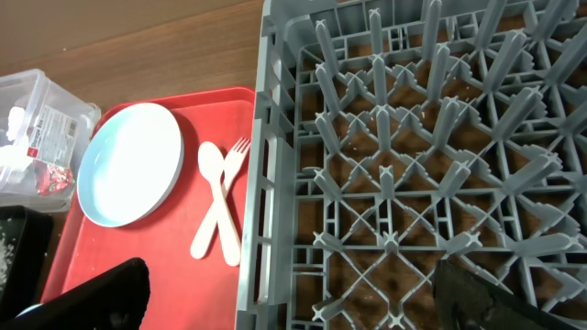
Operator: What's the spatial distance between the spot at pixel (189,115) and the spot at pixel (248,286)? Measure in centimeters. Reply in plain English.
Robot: Best guess: 29.1 cm.
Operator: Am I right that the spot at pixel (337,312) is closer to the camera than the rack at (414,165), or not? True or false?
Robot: True.
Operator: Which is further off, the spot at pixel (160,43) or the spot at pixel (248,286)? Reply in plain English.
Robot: The spot at pixel (160,43) is the more distant one.
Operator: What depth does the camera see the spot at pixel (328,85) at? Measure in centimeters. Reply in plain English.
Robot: Its depth is about 29.6 cm.
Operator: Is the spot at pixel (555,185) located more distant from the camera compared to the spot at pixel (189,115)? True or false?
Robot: False.
